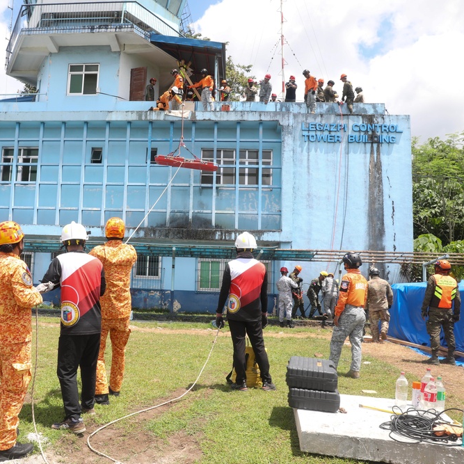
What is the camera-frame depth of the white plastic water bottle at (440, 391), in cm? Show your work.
Edges: (440, 376), (439, 411)
Real size across the line of sight ≈ 35.5 cm
Apparent size = √((440 - 439)² + (411 - 376)²) = 35 px
Focal length ≈ 470 px
Depth = focal length · real size / apparent size = 470 · 35.5 / 35 = 476.7 cm
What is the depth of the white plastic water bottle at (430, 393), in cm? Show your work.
Edges: (430, 377), (430, 409)
Real size across the line of sight ≈ 32.2 cm
Apparent size = 409 - 377 = 32 px
Depth = focal length · real size / apparent size = 470 · 32.2 / 32 = 472.9 cm
